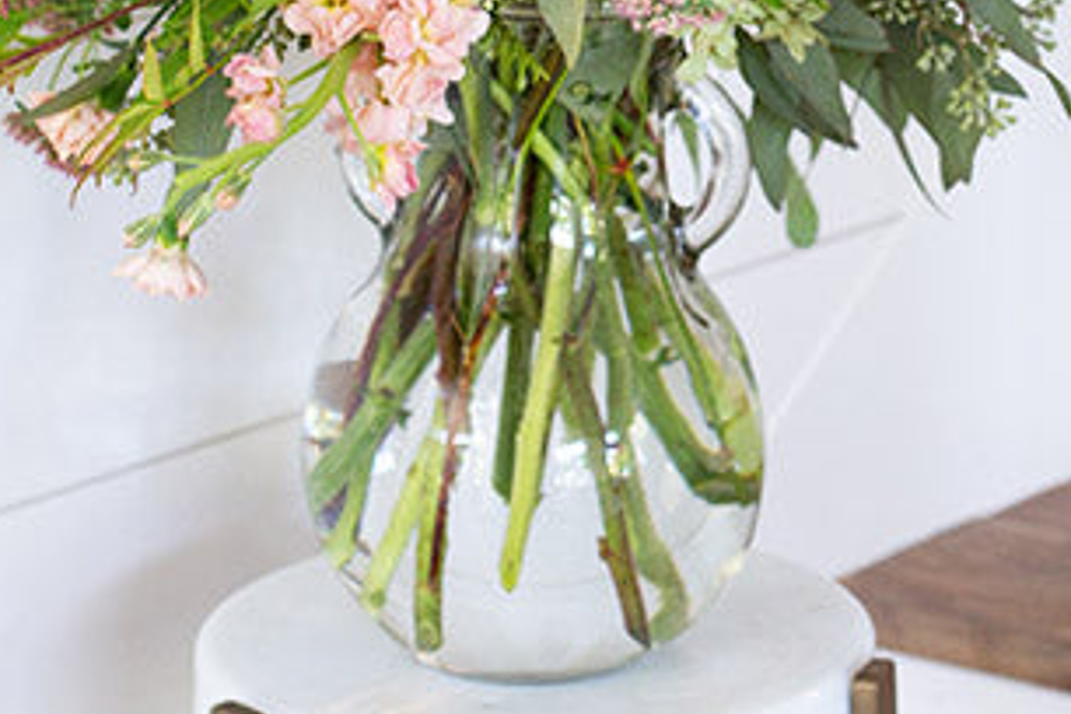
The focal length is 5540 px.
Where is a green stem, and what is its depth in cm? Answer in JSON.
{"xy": [540, 404], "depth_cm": 182.9}
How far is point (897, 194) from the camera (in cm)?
239.8
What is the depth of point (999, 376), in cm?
246.3
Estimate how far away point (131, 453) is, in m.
2.032
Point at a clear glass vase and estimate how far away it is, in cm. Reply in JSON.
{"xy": [540, 390], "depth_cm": 182.9}
